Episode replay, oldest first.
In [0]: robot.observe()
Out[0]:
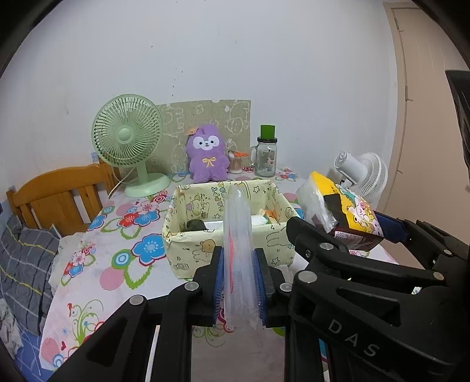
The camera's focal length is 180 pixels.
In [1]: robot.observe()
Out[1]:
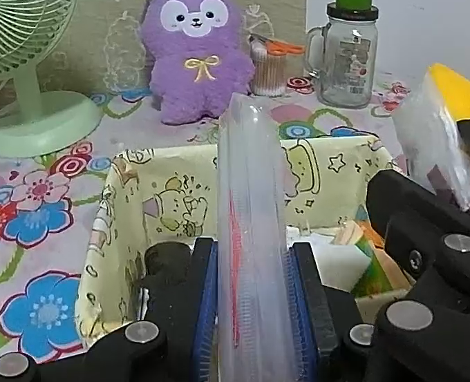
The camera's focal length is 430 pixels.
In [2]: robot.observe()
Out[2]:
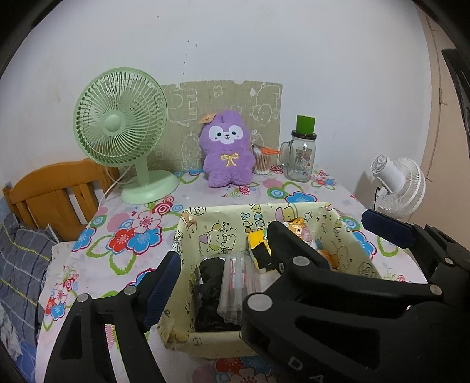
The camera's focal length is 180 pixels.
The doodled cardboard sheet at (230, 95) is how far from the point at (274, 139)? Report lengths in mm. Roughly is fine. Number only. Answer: 202
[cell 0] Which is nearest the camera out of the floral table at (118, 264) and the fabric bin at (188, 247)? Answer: fabric bin
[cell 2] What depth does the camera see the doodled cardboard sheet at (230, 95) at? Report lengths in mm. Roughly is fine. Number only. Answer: 467
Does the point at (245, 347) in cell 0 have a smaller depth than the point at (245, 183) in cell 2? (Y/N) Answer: Y
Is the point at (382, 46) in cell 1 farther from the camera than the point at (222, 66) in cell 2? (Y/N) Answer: Y
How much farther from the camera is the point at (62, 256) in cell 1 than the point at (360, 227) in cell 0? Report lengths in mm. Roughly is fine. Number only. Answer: 248
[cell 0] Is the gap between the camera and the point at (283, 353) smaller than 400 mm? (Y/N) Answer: Y
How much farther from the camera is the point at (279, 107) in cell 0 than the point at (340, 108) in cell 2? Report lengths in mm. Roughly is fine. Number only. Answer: 142
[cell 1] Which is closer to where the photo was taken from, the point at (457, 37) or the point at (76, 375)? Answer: point at (76, 375)
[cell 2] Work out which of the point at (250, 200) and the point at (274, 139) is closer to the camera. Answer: point at (250, 200)
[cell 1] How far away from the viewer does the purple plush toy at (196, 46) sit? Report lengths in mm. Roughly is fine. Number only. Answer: 513
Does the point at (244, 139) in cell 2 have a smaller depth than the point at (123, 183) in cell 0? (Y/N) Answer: Y
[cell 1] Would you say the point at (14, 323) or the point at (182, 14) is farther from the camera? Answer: point at (182, 14)
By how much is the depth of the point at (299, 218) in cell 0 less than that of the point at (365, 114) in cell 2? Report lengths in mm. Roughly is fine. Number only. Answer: 424
